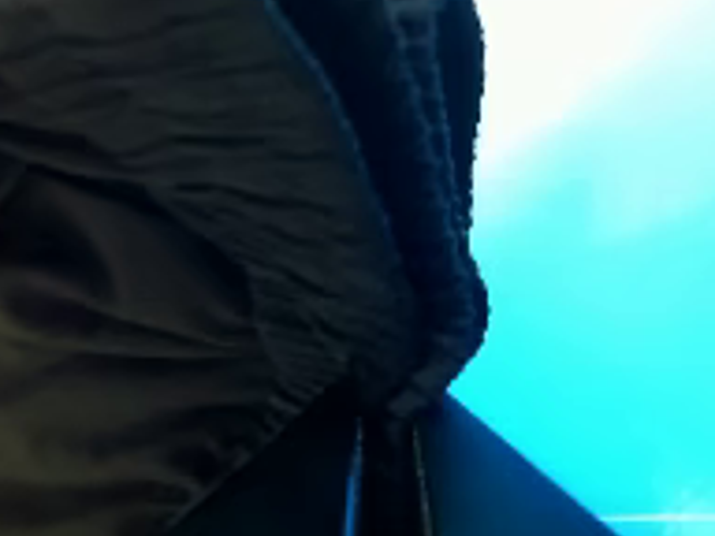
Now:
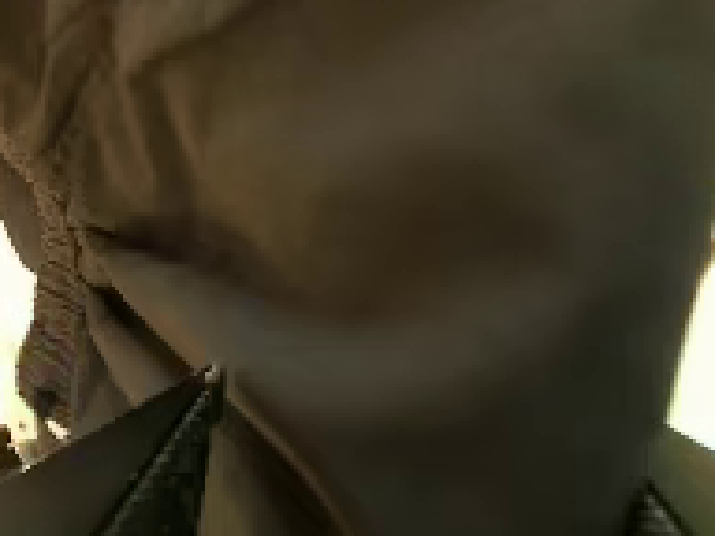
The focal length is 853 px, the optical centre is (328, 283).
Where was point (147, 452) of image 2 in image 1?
on the gripper
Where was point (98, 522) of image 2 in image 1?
on the gripper
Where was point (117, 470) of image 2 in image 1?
on the gripper
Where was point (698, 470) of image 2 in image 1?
on the gripper
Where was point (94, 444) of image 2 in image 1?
on the gripper
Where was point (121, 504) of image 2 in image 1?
on the gripper
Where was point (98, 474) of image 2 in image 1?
on the gripper
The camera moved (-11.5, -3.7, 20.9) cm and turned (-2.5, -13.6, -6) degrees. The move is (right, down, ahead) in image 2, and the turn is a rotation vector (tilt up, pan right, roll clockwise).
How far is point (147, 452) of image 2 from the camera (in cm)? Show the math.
Same point in image 1: it moves with the camera, so can't triangulate
Depth ≈ 13.0 cm
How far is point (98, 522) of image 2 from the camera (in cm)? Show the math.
Same point in image 1: it moves with the camera, so can't triangulate
Depth ≈ 11.4 cm
